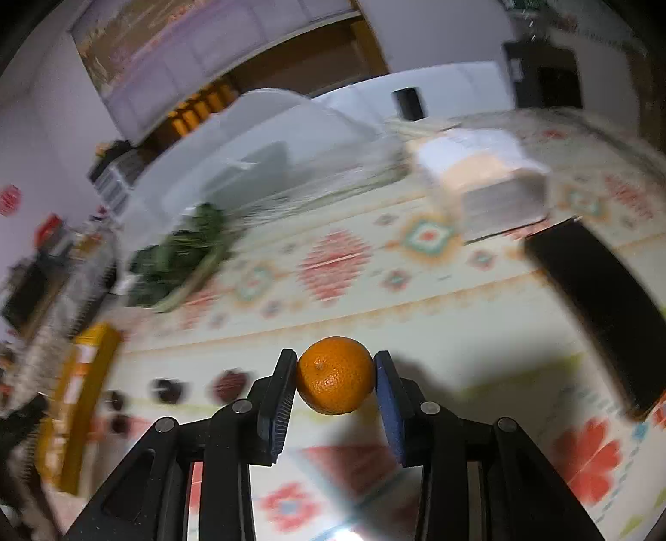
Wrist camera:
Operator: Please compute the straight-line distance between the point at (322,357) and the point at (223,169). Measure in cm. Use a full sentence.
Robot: The distance from the point at (322,357) to the point at (223,169) is 51.1 centimetres.
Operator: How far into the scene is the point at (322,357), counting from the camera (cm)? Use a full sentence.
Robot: In this image, the depth of the point at (322,357) is roughly 11.0 centimetres.
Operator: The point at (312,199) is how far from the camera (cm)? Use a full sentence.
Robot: The camera is separated from the point at (312,199) by 35.1 centimetres.
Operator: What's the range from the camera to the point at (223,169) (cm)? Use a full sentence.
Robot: The range from the camera to the point at (223,169) is 49.3 centimetres.
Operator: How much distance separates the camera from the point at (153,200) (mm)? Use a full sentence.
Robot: The distance from the camera to the point at (153,200) is 499 millimetres.
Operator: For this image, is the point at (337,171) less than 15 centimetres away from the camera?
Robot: Nope.
